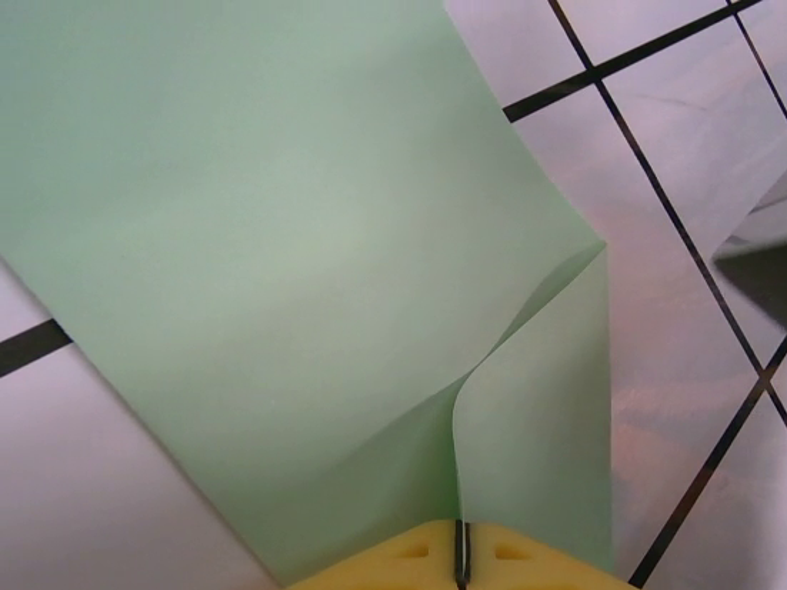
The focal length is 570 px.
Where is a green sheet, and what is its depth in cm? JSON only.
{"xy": [280, 210], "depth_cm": 9.6}
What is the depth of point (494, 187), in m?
0.12
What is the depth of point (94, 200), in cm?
8.1
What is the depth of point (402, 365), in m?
0.10
